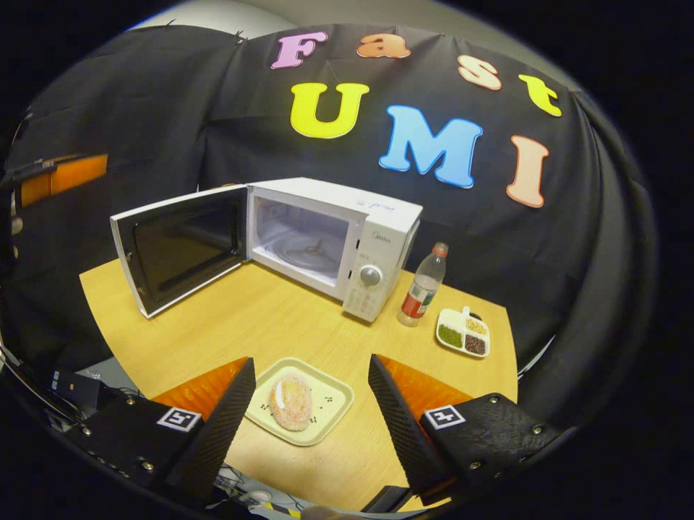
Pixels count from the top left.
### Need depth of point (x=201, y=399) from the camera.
Roughly 0.074 meters.

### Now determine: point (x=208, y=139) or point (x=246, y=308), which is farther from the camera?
Point (x=208, y=139).

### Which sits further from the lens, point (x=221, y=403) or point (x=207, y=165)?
Point (x=207, y=165).

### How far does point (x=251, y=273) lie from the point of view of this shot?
Roughly 0.564 meters.

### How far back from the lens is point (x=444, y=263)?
Roughly 0.443 meters.

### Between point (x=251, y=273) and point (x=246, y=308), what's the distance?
Roughly 0.147 meters.

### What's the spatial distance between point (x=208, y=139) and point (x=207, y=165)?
Roughly 0.154 meters.

